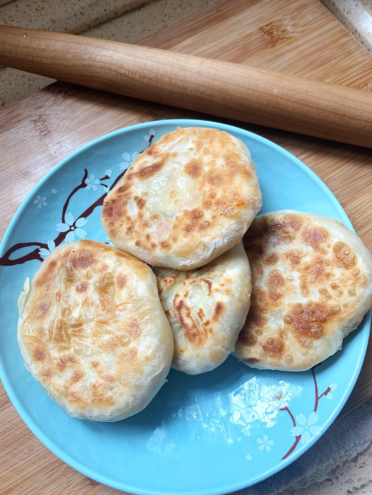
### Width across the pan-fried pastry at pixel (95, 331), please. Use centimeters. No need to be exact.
9 centimeters

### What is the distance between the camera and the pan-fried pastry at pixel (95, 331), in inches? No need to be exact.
15 inches

